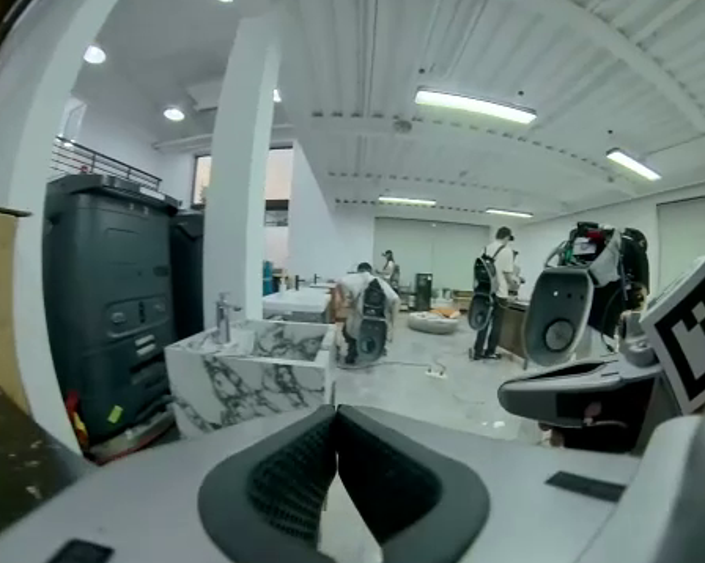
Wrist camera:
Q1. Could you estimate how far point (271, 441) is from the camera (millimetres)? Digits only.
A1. 70

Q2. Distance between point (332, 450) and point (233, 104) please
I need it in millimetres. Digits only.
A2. 1517

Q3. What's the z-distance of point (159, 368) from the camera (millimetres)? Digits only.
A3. 805

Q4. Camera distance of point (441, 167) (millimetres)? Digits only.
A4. 3862

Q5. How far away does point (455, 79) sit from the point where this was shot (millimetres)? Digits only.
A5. 1820

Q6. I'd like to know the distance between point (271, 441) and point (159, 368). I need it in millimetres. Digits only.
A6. 1130

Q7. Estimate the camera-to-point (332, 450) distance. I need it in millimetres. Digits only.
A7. 96

